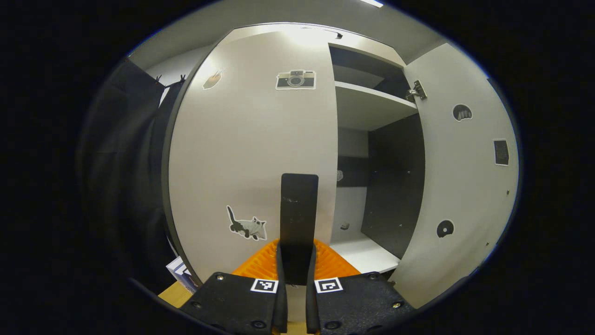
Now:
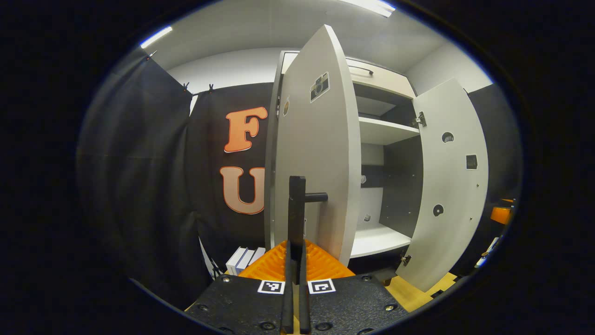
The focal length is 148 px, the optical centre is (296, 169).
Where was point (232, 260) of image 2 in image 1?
[174, 265]
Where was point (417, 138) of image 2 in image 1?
[414, 118]
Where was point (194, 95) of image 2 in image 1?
[166, 87]
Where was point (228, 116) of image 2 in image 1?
hidden
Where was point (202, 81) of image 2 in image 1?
[176, 73]
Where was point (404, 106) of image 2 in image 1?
[393, 78]
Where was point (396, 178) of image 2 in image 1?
[384, 176]
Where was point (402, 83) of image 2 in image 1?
[386, 51]
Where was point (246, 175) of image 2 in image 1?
hidden
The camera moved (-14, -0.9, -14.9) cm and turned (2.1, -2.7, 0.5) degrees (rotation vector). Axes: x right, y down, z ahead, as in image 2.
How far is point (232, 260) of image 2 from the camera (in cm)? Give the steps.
Match in image 1: (174, 265)
Lens distortion: too large to triangulate
Estimated depth ≈ 39.5 cm
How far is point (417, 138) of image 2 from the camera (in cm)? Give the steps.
Match in image 1: (414, 118)
Lens distortion: too large to triangulate
Estimated depth ≈ 41.0 cm
